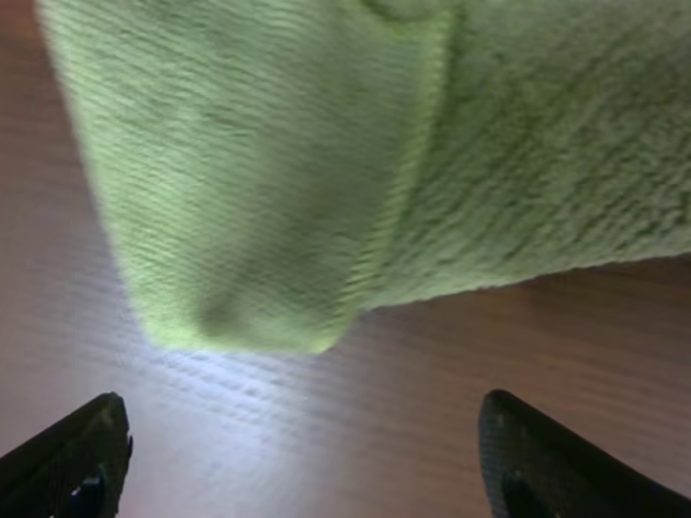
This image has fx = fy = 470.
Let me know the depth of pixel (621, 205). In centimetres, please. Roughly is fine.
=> Pixel (621, 205) sits about 10 centimetres away.
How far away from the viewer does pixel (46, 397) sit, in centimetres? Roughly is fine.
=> Estimated at 15 centimetres.
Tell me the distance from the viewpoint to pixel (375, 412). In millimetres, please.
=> 136 millimetres or so.
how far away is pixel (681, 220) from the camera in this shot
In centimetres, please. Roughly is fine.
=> I'd estimate 11 centimetres.
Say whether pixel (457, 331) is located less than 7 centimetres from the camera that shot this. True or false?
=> False
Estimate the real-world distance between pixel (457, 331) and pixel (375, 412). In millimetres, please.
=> About 34 millimetres.
